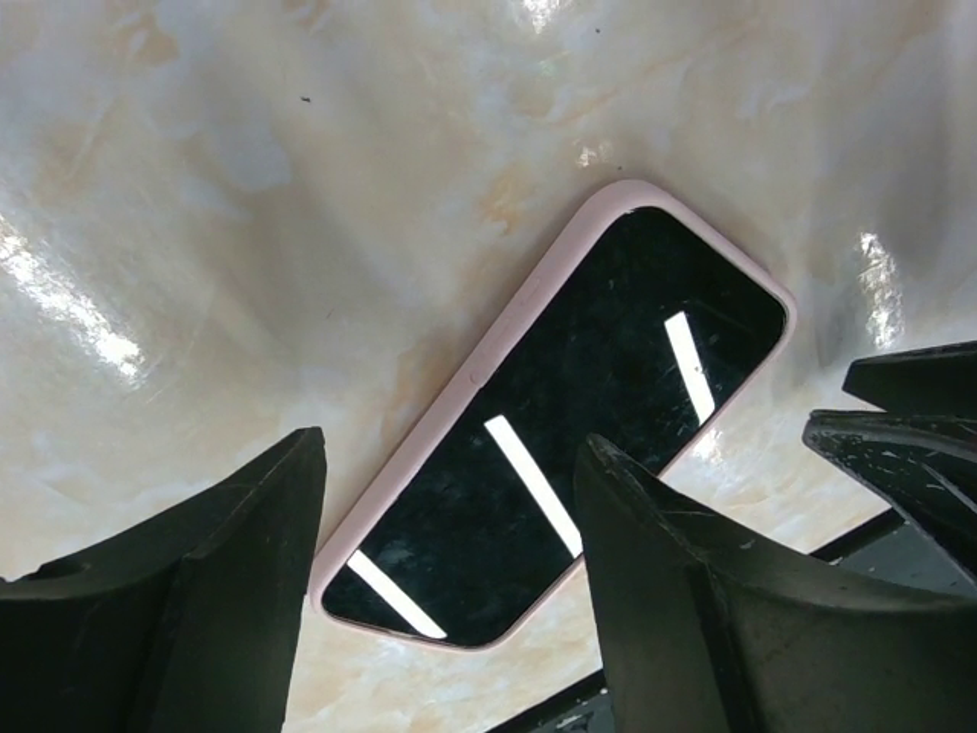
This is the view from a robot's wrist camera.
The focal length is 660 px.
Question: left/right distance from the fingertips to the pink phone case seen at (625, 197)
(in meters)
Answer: 0.041 m right

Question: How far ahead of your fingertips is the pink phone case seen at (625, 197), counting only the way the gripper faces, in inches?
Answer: About 1.8 in

